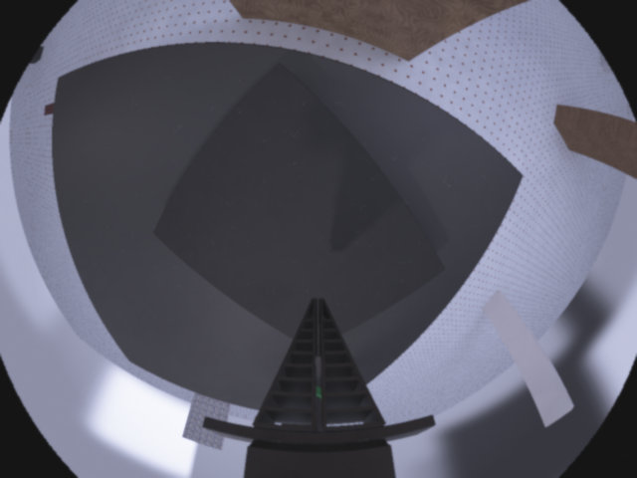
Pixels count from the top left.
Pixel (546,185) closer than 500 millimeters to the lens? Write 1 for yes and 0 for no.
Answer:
0
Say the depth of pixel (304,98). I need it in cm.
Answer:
10.9 centimeters.
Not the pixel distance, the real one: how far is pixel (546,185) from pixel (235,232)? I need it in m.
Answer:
1.682 meters.
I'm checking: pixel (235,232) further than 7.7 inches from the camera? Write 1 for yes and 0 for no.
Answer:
0
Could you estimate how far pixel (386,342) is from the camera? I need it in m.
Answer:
0.269 meters.
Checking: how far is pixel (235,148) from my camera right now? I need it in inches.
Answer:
4.9 inches.
